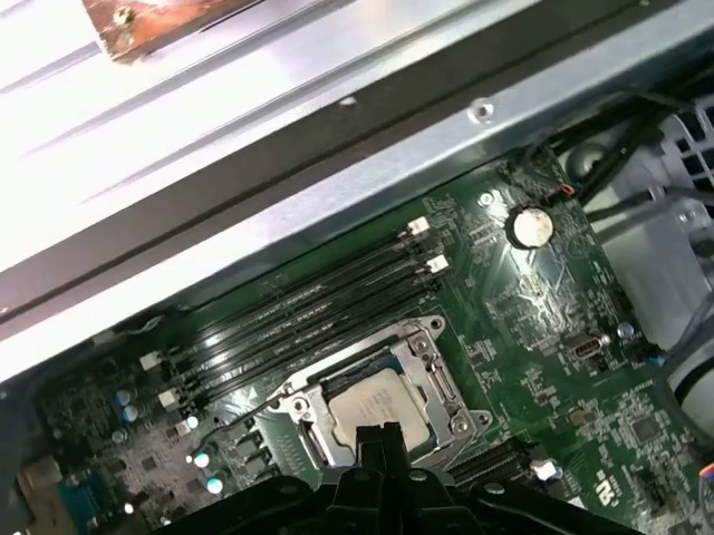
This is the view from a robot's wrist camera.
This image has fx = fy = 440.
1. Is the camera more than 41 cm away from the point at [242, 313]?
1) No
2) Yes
1
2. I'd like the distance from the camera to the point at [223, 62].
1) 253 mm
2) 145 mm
1
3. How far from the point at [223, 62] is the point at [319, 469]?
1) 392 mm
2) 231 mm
2
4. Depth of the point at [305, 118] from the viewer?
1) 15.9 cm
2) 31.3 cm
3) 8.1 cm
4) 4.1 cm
3
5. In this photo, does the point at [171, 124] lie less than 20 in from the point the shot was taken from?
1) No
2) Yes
2
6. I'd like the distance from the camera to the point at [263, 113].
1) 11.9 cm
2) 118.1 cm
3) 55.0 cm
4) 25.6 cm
4
